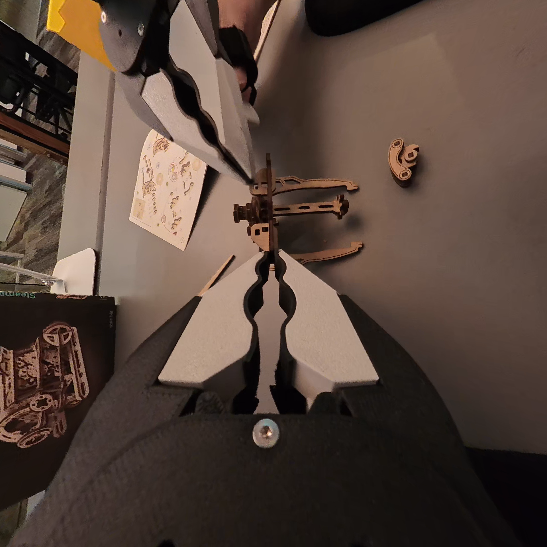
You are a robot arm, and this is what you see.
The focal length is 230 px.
The 3D distance between point (283,82) and point (506,28) comes to 16.6 centimetres.
Point (248,106) has a depth from the camera of 17.2 centimetres.
Point (521,213) appears at a camera distance of 13.0 centimetres.
From point (74,47) to point (34,378) it is 438.2 centimetres.
Point (50,162) lies at a distance from point (521,213) of about 403.3 centimetres.
The estimated depth of point (506,28) from the camera is 14.5 centimetres.
